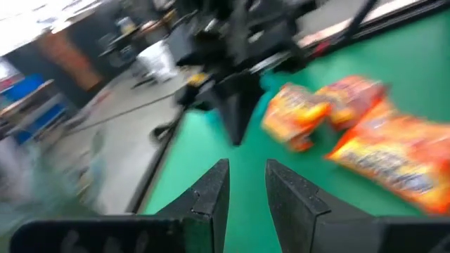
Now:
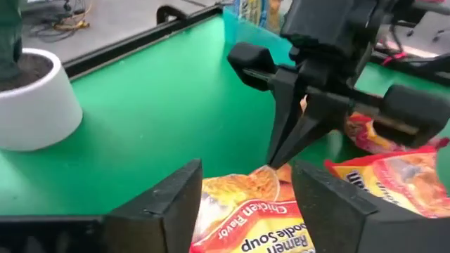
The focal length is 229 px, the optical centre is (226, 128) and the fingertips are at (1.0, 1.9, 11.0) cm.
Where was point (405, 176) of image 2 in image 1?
[378, 127]
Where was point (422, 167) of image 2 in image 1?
[385, 114]
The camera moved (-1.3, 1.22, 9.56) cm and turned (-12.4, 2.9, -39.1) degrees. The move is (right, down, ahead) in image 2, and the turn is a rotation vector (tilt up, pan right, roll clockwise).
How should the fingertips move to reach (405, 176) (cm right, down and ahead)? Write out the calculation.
Same point in image 1: (378, 127)
Lens distortion: small
Without the rotation = (378, 127) rotated by (12.4, -2.9, 39.1) degrees = (344, 170)
Disparity in x = 344 - 405 = -61 px
Pixels from centre = 344 - 226 = 118 px
Depth = (focal length · move right - pixels from centre · move ahead) / disparity = (229 · (-1.3) - 118 · 9.56) / (-61) = (-297.7 - 1128.08) / (-61) = -1425.78 / (-61) = 23.4 cm
Right of the camera ≈ 18.5 cm
Down from the camera ≈ 4.9 cm
From the fingertips = (right, down, depth) - fingertips = (18.5, 4.9, 23.4) - (1.0, 1.9, 11.0) = (17.5, 3.0, 12.4) cm
Between the fingers? no
